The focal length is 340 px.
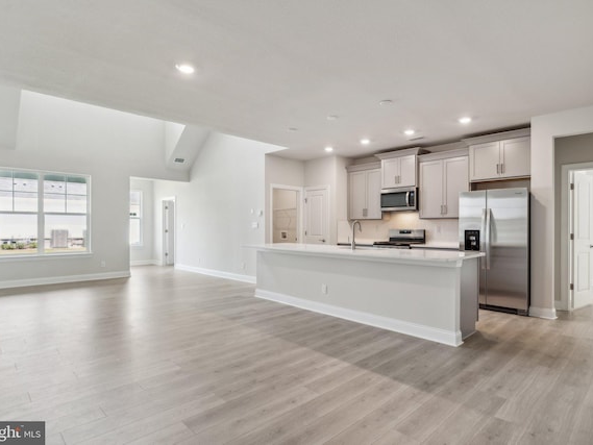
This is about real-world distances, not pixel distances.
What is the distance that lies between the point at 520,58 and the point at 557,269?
3.55 meters

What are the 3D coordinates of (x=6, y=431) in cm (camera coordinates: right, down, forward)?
(-171, 124, 203)

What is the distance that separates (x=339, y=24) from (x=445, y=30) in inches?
31.6

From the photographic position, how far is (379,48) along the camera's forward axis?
2721mm

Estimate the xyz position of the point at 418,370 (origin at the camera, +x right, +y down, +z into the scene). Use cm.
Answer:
(102, 124, 278)

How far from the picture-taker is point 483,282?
15.9 ft

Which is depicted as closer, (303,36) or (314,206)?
(303,36)

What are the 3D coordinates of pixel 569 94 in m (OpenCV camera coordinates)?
(3.03, -1.42, 3.63)

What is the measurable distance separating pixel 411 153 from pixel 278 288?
336cm

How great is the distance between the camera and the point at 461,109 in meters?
4.15

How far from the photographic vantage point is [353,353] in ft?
10.4

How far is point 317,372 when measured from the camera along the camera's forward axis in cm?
277

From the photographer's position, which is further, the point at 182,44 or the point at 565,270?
the point at 565,270

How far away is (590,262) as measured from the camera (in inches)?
209

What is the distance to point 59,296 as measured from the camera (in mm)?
5827

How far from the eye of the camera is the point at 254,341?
3.54 meters

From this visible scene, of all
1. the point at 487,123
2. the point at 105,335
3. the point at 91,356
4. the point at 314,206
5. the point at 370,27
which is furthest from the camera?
the point at 314,206

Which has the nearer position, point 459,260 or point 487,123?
point 459,260

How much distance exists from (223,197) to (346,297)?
466 cm

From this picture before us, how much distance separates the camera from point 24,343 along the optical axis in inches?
139

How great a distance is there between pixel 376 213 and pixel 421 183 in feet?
3.52

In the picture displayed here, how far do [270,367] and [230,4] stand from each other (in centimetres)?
275

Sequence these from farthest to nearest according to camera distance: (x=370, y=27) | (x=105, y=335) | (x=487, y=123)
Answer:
(x=487, y=123) → (x=105, y=335) → (x=370, y=27)
